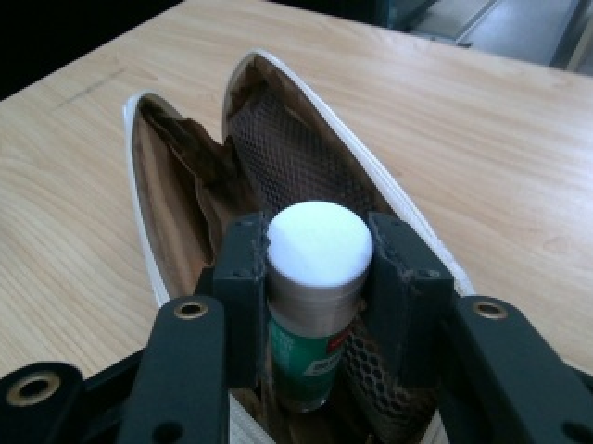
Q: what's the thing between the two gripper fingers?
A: a green container with a white top
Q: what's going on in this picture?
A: a black gripper is holding a green container with a white lid inside an open zippered pouch on a table.
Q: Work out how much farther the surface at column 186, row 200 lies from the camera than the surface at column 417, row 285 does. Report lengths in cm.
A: 11.9 centimetres
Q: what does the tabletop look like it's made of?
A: light wood or wood laminate
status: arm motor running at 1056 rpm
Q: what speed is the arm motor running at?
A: 1056 rpm
